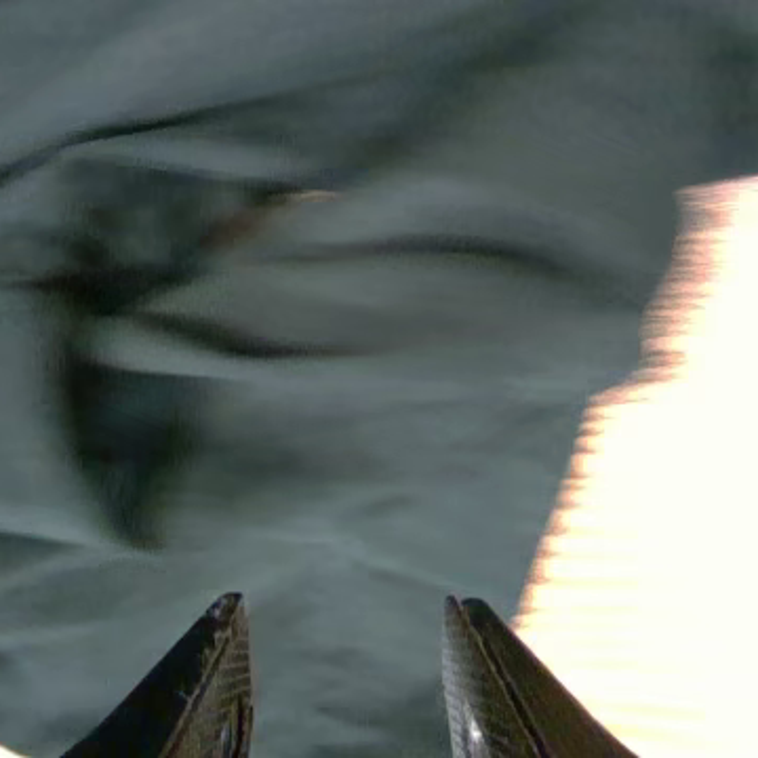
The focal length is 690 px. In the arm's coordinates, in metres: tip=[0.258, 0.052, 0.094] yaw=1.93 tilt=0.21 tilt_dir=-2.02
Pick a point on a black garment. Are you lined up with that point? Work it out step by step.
Black garment: at (85, 411)
Spot straight below the gripper: (417, 401)
Gap right in the image ≈ -0.104 m
Gap up in the image ≈ -0.009 m
Image right, in the arm's axes = (cos(yaw), sin(yaw)) = (cos(1.93), sin(1.93)) = (-0.352, 0.936)
Image up, in the arm's axes = (-sin(yaw), cos(yaw)) = (-0.936, -0.352)
Move = gap right × image right + gap up × image up = -0.104 × (-0.352, 0.936) + (-0.009) × (-0.936, -0.352) = (0.045, -0.094) m
New position = tip + move = (0.258, 0.052) + (0.045, -0.094) = (0.303, -0.042) m
Length of the move = √(0.045² + (-0.094)²) = 0.104 m
Lined up (within 0.02 m)? 0.104 ≥ 0.02, so no
